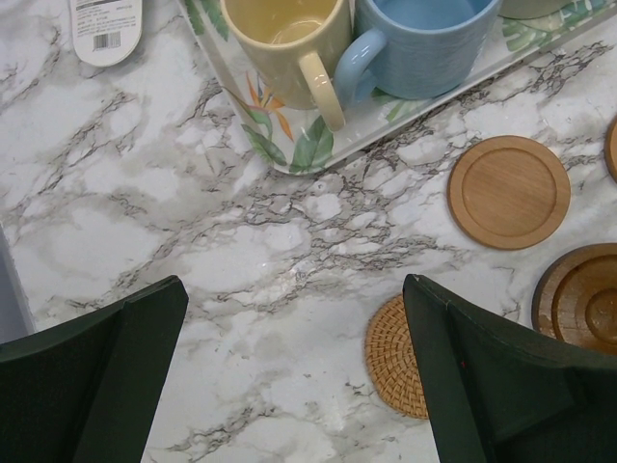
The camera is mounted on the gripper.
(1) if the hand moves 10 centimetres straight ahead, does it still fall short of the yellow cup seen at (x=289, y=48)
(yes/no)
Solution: Yes
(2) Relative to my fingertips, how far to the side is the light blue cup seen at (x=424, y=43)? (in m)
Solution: Right 0.08 metres
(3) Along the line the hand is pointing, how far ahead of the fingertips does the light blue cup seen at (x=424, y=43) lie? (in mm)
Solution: 160 millimetres
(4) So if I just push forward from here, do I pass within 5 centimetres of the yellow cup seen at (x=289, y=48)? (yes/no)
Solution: Yes
